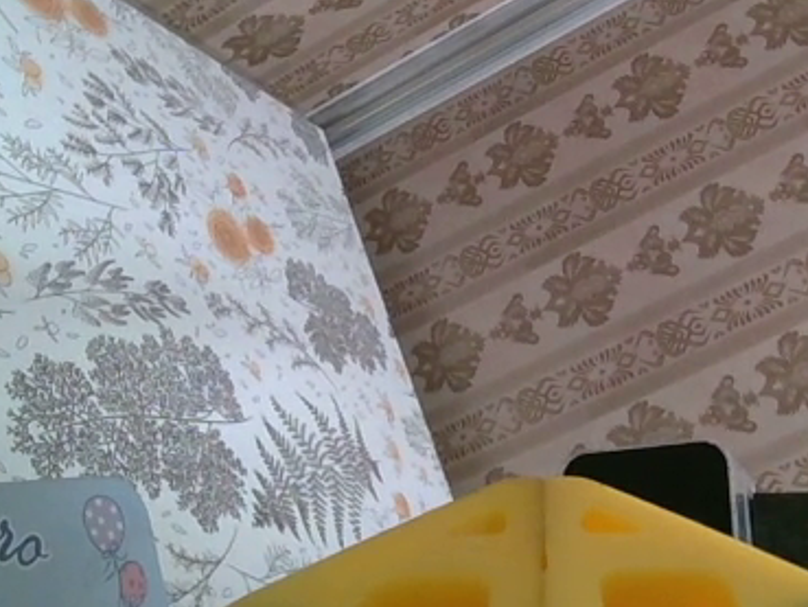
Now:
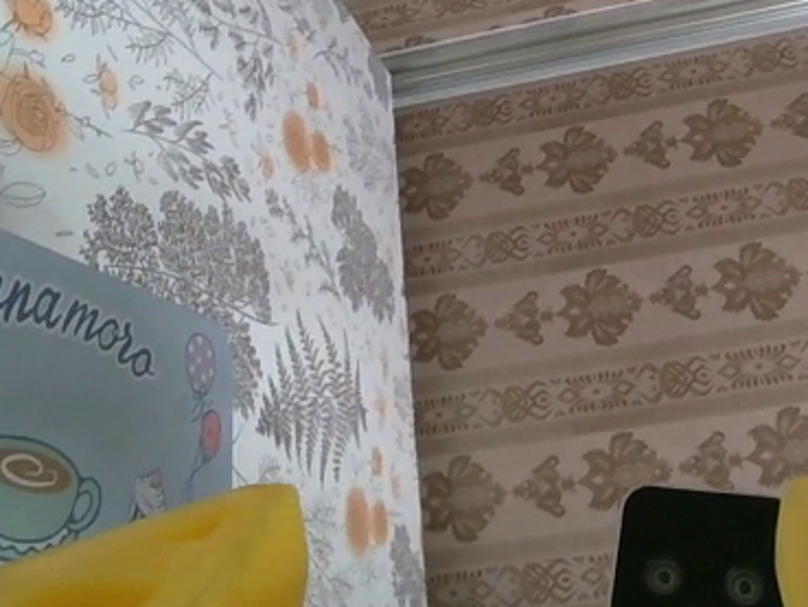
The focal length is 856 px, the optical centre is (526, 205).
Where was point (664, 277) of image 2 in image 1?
[635, 243]
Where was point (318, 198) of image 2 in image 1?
[268, 280]
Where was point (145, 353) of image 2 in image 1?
[32, 540]
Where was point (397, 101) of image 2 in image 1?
[338, 152]
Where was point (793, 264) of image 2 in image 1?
[754, 193]
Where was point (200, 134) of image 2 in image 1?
[115, 272]
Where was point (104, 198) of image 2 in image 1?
[21, 372]
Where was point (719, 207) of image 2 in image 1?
[668, 159]
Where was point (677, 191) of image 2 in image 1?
[625, 156]
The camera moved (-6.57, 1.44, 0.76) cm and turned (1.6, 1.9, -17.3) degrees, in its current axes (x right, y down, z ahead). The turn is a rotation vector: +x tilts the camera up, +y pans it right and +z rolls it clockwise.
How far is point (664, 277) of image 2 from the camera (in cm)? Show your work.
In image 1: (635, 243)
Lens distortion: small
Corrected for the turn = (635, 243) rotated by (-1.6, -1.9, 17.3) degrees = (587, 293)
Parallax in x = 587 − 664 = -77 px
Pixels from centre = 587 − 526 = 61 px
Depth = (focal length × move right − pixels from centre × move ahead) / parallax = (856 × (-6.57) − 61 × 0.76) / (-77) = (-5623.92 − 46.36) / (-77) = -5670.28 / (-77) = 73.6 cm
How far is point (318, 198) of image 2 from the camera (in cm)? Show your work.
In image 1: (268, 280)
Lens distortion: small
Corrected for the turn = (268, 280) rotated by (-1.6, -1.9, 17.3) degrees = (222, 219)
Parallax in x = 222 − 318 = -96 px
Pixels from centre = 222 − 526 = -304 px
Depth = (focal length × move right − pixels from centre × move ahead) / parallax = (856 × (-6.57) − (-304) × 0.76) / (-96) = (-5623.92 − (-231.04)) / (-96) = -5392.88 / (-96) = 56.2 cm
